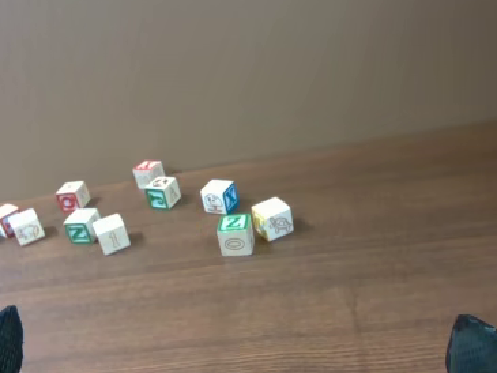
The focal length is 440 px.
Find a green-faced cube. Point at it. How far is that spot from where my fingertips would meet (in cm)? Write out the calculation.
Where the fingertips would meet: pixel (234, 336), depth ≈ 9.5 cm
Green-faced cube: pixel (234, 234), depth ≈ 43.0 cm
Forward = object depth - fingertip depth = 43.0 - 9.5 = 33.5 cm
Right of the fingertips ≈ 0.0 cm
Down from the fingertips ≈ 2.4 cm
Straight-line distance = √(forward² + right² + down²) = √(33.5² + 0.0² + 2.4²) = 33.6 cm
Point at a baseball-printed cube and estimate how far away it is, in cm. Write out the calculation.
Location: (271, 211)
Opposite edges: (265, 200), (279, 237)
Span in pixels = √((279 - 265)² + (237 - 200)²) = 40 px
Actual span ≈ 4.0 cm
Depth = focal length · actual span / span in pixels = 440 · 4.0 / 40 = 44.0 cm
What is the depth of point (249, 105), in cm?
60.8
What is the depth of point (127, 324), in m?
0.379
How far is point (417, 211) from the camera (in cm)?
45.1
